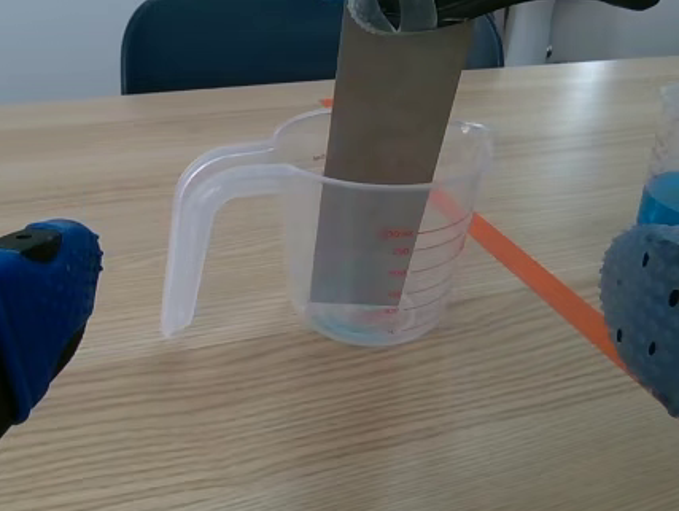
How far is the flat grey metal plate from where the picture was taken in centimeters? It may not be in the frame, in which case answer "can't see it". 25
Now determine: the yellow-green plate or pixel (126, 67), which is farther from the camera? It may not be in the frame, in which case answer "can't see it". can't see it
